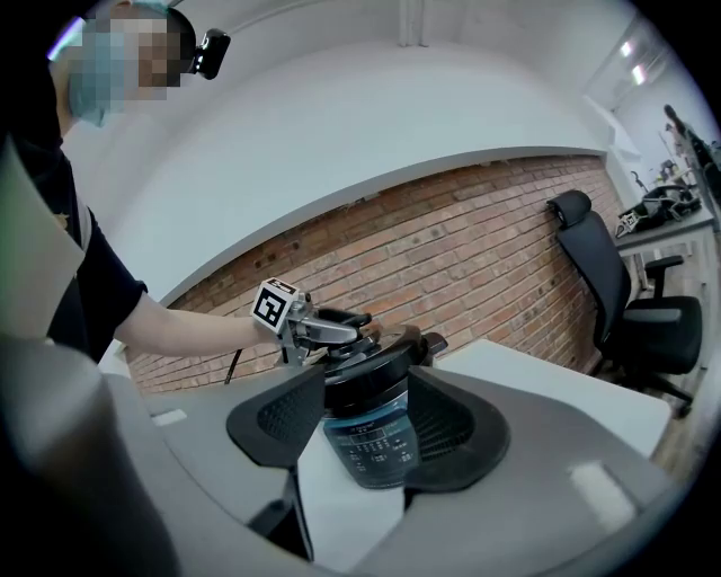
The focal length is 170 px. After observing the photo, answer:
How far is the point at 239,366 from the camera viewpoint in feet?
2.102

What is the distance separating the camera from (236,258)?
2.246 ft

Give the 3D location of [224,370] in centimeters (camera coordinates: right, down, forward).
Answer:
(-67.4, 41.7, 64.6)

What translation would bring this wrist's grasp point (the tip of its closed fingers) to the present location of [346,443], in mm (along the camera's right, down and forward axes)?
(-13, 143, 59)

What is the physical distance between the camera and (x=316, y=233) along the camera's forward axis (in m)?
0.658

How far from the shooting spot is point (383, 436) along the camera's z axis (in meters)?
0.161

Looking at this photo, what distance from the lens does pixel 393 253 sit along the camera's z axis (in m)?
0.626

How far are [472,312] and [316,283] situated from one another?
24.08 inches

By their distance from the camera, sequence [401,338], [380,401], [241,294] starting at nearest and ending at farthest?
[380,401] < [401,338] < [241,294]

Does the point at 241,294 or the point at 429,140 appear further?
the point at 241,294

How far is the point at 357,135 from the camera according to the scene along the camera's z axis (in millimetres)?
536

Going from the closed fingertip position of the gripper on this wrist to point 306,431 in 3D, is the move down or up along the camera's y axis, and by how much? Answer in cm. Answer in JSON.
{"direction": "down", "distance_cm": 3.8}

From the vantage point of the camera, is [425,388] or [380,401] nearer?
[425,388]

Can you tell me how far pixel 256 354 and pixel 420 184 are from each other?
1013 millimetres

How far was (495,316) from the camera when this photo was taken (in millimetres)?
571

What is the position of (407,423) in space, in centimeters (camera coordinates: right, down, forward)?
(5.3, 16.5, 16.7)

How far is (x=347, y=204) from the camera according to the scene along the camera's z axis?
656mm

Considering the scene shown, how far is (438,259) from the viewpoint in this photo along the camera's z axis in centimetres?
60.9

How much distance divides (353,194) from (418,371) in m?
0.607

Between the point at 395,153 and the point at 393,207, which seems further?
the point at 393,207

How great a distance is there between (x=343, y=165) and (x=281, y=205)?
0.857 ft

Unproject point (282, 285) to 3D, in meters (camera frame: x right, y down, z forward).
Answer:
(-0.149, 0.001, 0.298)

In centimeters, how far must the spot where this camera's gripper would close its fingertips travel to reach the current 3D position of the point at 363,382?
10.0

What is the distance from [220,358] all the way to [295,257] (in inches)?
25.17

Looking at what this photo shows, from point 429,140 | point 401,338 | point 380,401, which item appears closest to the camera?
point 380,401

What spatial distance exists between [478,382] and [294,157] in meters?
0.800

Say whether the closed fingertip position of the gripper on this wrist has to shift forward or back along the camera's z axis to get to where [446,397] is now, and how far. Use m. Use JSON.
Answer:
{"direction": "back", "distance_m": 0.033}
